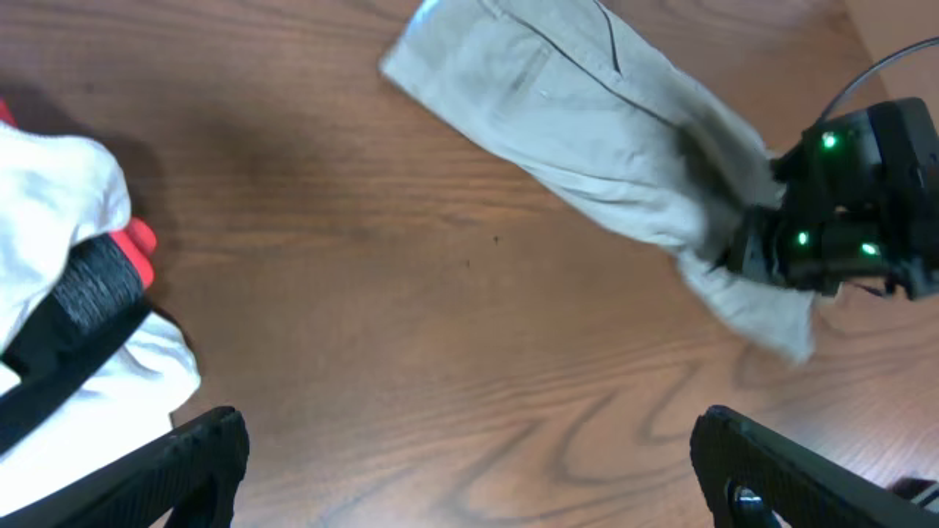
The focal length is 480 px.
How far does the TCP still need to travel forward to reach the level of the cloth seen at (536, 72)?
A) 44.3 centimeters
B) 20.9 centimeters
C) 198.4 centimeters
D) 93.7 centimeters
A)
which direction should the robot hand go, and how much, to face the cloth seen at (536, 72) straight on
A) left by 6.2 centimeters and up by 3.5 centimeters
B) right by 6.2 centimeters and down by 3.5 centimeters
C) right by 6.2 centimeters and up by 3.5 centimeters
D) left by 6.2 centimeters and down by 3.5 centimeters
C)
